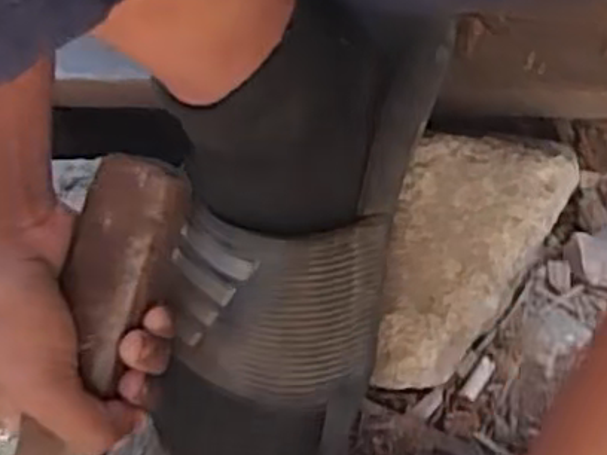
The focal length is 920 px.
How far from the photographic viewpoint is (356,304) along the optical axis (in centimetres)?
41.0

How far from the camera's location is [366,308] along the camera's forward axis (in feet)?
1.372

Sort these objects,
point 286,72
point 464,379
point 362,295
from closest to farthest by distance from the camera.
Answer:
point 286,72 < point 362,295 < point 464,379

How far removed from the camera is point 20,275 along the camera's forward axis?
36.7 cm

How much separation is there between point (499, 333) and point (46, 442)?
8.81 inches

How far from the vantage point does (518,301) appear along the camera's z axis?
1.575ft

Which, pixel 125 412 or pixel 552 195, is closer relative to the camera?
pixel 125 412

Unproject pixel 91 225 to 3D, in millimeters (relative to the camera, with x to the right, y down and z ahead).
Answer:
(-85, 0, 396)

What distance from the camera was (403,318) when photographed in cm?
44.0

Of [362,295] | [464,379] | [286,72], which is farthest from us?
[464,379]

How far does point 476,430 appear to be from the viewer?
45.1 cm

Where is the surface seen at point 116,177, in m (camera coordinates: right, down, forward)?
(-0.074, -0.019, 0.393)

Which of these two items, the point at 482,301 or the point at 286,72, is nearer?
the point at 286,72

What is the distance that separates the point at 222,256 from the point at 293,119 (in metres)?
0.066

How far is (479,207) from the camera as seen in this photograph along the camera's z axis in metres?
0.439

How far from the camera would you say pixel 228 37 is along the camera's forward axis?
321mm

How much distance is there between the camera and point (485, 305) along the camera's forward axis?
44.5 centimetres

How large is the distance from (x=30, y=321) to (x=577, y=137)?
1.006ft

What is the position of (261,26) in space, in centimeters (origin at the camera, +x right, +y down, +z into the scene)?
(-1.3, -6.9, 33.0)

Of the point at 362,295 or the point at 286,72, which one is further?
the point at 362,295

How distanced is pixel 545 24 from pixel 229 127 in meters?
0.218

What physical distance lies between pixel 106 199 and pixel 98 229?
0.012 m

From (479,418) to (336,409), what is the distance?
82mm
